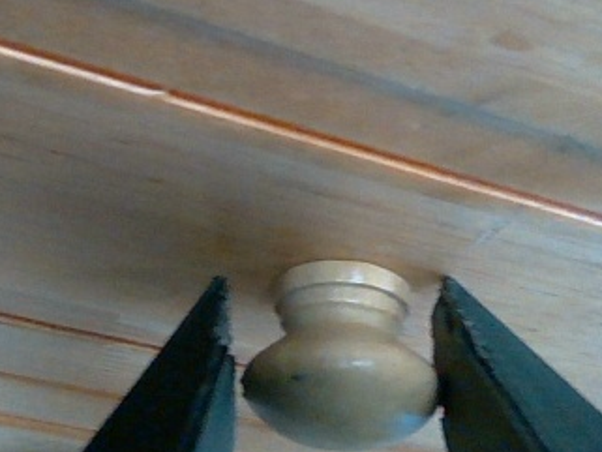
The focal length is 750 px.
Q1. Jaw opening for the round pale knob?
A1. 1.9 cm

